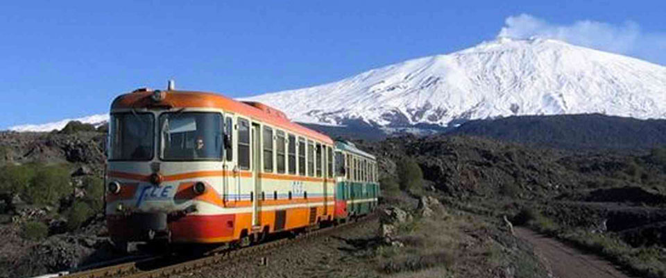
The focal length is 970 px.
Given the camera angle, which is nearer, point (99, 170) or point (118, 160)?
point (118, 160)

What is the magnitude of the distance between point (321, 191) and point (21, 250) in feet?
33.7

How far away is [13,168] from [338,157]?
45273 mm

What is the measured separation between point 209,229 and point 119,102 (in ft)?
8.95

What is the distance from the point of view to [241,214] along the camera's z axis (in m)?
16.8

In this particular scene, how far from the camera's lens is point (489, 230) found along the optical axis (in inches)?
1368

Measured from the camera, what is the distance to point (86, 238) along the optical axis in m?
27.6

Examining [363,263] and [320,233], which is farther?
[320,233]

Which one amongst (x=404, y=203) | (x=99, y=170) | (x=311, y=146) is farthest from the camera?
(x=99, y=170)

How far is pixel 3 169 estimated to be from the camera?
67.5 metres

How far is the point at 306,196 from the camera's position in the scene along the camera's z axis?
22.6 m

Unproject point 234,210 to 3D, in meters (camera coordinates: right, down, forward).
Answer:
(-1.66, 1.20, 16.31)

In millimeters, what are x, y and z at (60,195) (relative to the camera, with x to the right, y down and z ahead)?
(-17898, 3716, 63562)

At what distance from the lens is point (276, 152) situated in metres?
19.3

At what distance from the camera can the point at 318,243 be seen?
23516mm

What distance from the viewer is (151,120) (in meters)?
16.0

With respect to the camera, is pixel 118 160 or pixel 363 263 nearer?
pixel 118 160

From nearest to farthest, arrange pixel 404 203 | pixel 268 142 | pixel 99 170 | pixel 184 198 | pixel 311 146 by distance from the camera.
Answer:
pixel 184 198
pixel 268 142
pixel 311 146
pixel 404 203
pixel 99 170

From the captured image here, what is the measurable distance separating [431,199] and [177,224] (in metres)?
34.3

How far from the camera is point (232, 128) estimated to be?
53.5ft

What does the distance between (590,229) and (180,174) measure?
128 ft

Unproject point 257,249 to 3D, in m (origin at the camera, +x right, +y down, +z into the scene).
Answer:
(-1.57, 2.29, 20.16)

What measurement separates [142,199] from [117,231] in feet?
2.48
